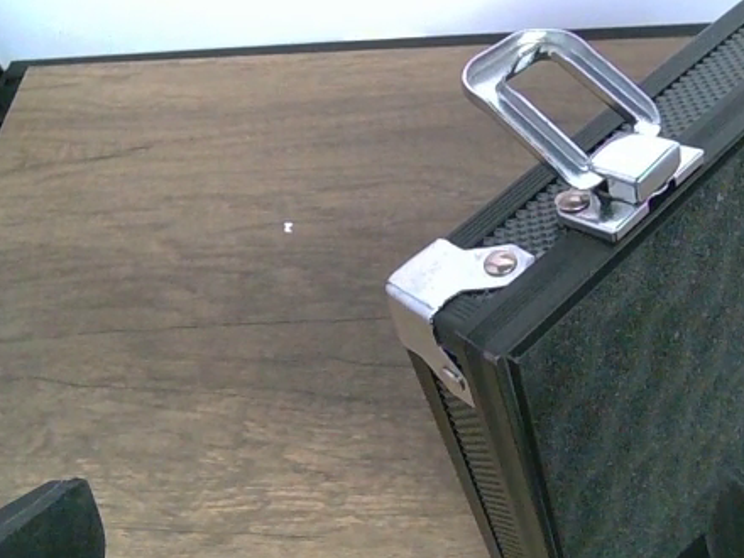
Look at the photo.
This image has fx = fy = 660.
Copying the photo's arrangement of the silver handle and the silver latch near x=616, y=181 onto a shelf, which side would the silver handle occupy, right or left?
left
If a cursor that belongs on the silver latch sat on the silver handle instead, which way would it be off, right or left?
left
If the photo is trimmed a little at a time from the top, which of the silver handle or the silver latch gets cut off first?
the silver handle
